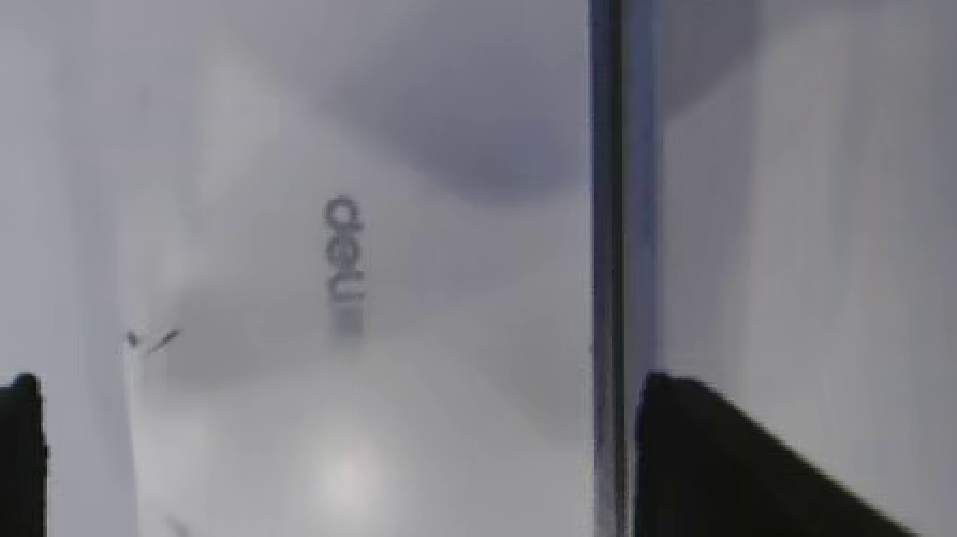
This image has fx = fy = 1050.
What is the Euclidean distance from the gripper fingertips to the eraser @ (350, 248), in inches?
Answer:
1.1 inches
